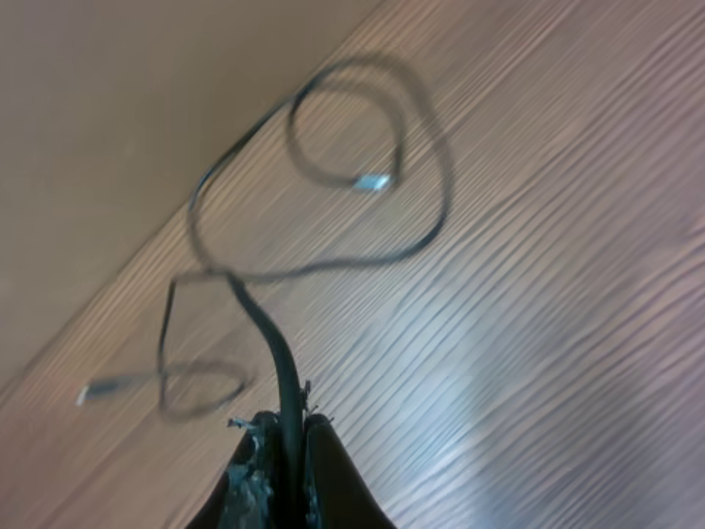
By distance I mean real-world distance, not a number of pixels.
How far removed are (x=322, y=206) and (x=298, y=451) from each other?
429mm

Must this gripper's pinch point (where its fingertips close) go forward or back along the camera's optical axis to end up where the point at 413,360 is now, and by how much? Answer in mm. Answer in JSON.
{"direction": "forward", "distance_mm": 340}

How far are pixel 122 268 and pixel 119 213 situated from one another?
0.084 m

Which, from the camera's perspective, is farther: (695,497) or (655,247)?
(655,247)

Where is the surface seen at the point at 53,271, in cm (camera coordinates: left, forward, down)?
(32.0, 47.8, 0.7)

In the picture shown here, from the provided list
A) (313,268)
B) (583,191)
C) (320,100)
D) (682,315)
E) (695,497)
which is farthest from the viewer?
(320,100)

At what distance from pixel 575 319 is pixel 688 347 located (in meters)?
0.077

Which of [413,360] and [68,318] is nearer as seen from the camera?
[413,360]

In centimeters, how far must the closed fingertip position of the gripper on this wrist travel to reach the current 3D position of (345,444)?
35.9

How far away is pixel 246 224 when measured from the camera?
515 millimetres

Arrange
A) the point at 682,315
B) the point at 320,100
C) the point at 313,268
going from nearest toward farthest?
the point at 682,315 → the point at 313,268 → the point at 320,100

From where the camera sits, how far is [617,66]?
45.4cm

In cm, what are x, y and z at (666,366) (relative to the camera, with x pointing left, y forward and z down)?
(-23.7, 38.7, 7.8)

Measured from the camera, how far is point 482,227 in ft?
1.472

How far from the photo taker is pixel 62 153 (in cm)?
39.8

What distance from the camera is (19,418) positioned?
0.532 m

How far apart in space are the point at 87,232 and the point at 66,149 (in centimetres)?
10.7

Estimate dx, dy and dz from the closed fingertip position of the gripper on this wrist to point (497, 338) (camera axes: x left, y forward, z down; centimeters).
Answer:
(-13.3, 32.8, 2.9)

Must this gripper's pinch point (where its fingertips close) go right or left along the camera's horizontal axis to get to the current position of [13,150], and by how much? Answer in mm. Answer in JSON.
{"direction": "left", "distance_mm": 271}

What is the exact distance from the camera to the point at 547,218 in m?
0.437

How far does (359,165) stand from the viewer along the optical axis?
497 millimetres

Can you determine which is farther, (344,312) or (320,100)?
(320,100)

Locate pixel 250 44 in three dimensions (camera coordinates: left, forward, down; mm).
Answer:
(101, 459, -216)

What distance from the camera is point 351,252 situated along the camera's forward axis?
0.475 metres

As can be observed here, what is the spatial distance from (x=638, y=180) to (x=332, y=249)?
27.1 centimetres

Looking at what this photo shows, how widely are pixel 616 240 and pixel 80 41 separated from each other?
1.512ft

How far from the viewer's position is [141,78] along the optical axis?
0.403 m
